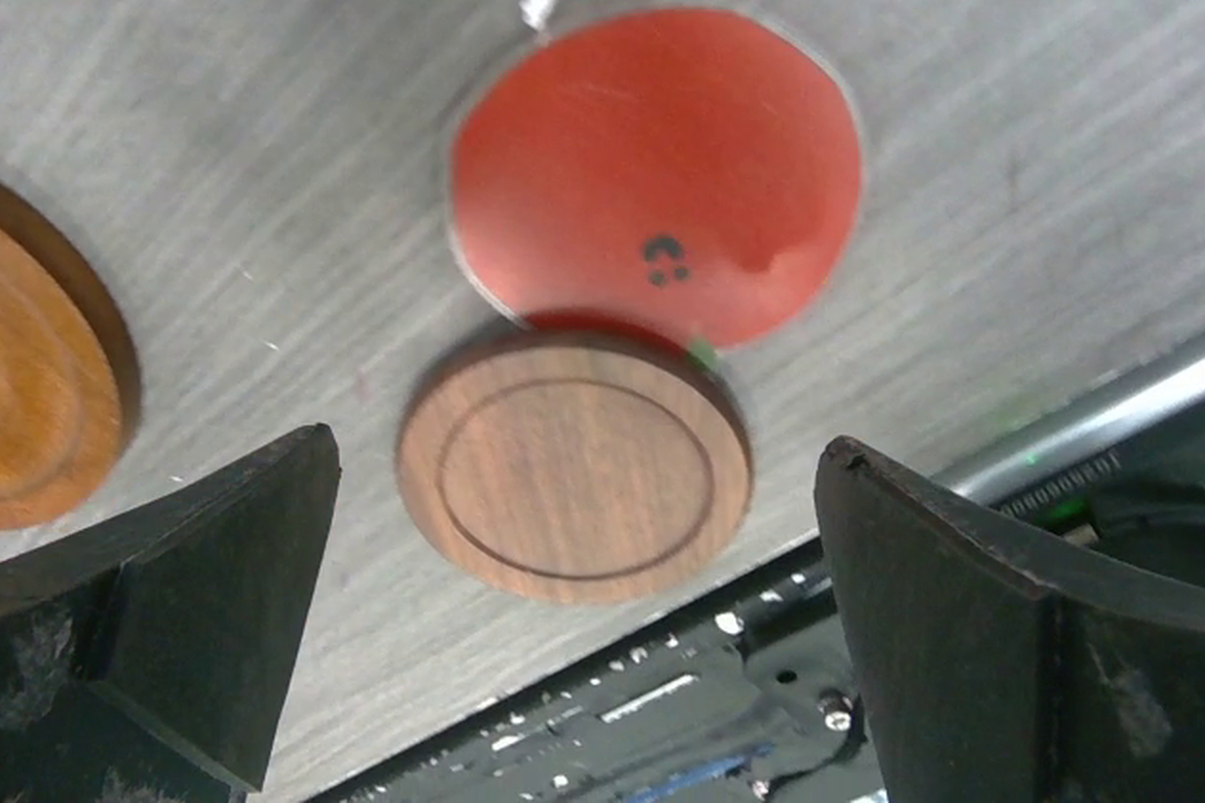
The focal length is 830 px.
Does the coaster at x=572, y=451 measure wider than 5 cm across? Reply YES or NO.

YES

